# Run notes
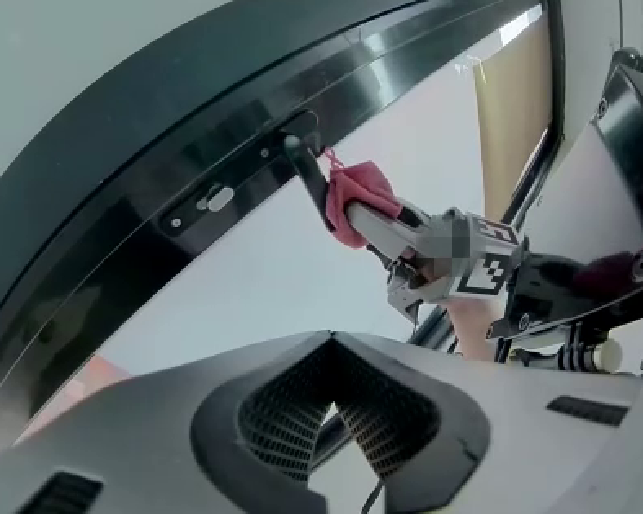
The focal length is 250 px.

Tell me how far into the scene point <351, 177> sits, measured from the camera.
around 10.4 inches
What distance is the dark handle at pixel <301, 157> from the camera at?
around 10.3 inches
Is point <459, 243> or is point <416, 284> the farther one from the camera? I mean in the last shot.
point <416, 284>
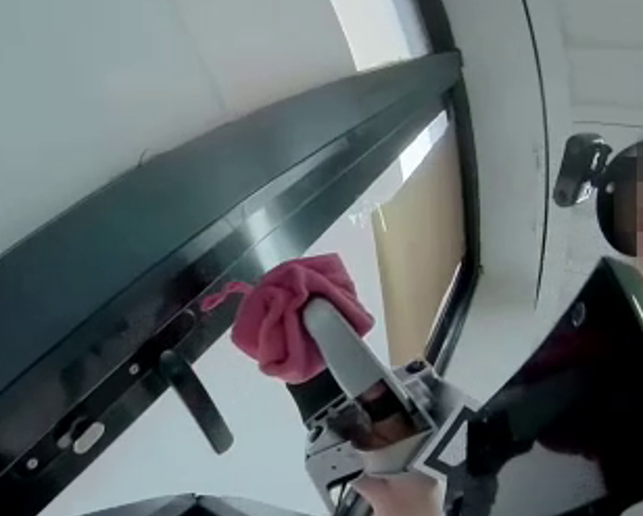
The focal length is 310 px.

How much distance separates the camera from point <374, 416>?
around 8.9 inches
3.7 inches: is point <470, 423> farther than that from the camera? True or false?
true
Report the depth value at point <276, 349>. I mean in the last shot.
around 8.7 inches
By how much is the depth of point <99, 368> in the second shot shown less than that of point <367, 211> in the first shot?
3.7 inches
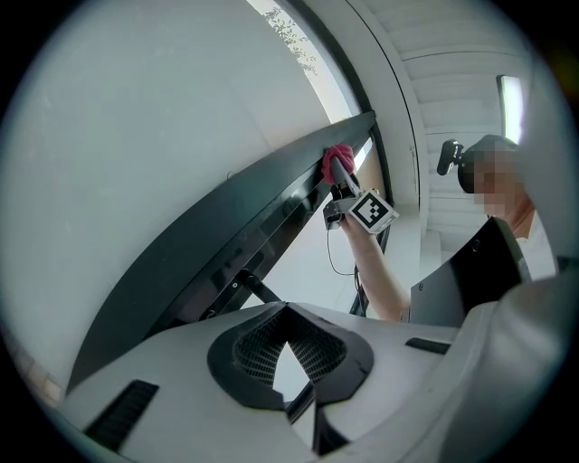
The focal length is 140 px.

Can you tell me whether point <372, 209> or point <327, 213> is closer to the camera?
point <372, 209>
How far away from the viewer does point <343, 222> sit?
around 12.5 inches
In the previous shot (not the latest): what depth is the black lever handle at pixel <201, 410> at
around 8.9 inches
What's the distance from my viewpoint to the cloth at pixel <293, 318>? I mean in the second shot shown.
around 9.0 inches
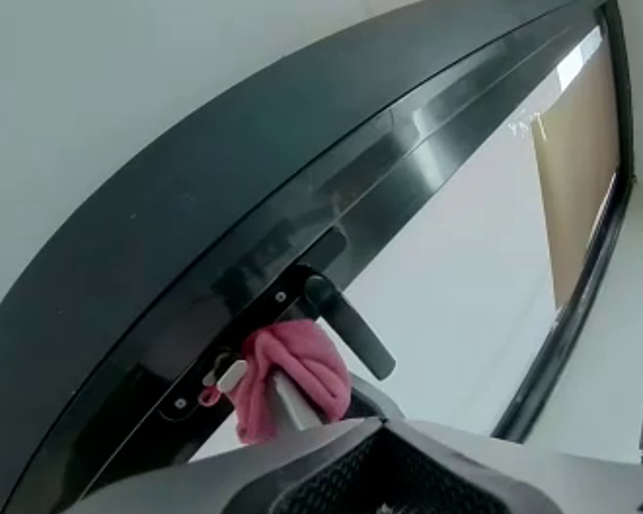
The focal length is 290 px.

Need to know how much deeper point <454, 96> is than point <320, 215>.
around 1.5 inches
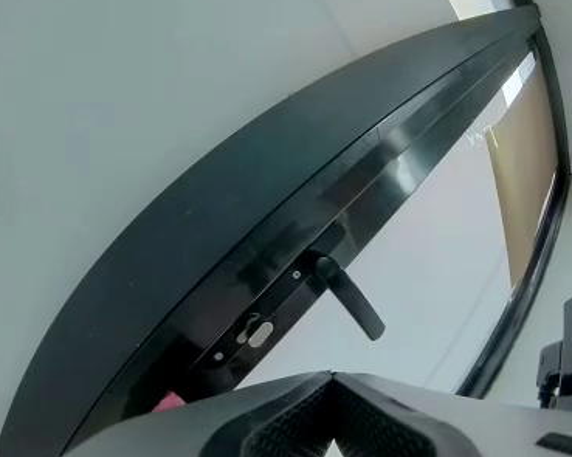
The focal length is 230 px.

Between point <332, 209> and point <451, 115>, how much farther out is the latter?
around 2.1 inches
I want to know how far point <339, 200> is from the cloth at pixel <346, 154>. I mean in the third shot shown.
around 5.0 inches
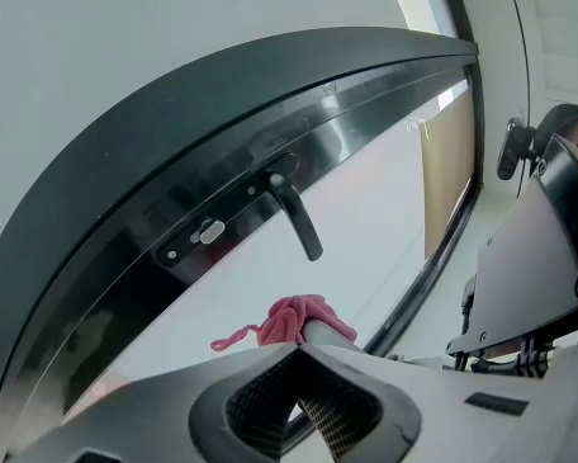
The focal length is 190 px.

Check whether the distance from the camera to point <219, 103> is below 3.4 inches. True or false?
false
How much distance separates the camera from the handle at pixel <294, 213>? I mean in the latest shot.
around 8.5 inches
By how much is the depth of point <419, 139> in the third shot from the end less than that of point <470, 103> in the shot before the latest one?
1.7 inches
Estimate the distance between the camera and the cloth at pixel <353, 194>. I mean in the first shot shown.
around 10.2 inches
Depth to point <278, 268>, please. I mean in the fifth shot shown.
around 7.9 inches
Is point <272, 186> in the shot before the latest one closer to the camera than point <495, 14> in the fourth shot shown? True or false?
true
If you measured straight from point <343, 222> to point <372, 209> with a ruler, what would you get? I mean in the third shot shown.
around 3.2 inches
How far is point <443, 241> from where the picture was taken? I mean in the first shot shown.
around 9.5 inches
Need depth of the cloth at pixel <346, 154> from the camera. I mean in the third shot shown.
around 12.2 inches
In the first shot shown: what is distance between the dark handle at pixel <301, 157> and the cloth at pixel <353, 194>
around 2.9 inches
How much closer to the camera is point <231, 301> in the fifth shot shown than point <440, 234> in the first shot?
2.6 inches
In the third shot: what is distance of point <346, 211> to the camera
around 11.7 inches
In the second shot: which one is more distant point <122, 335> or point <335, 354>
point <335, 354>
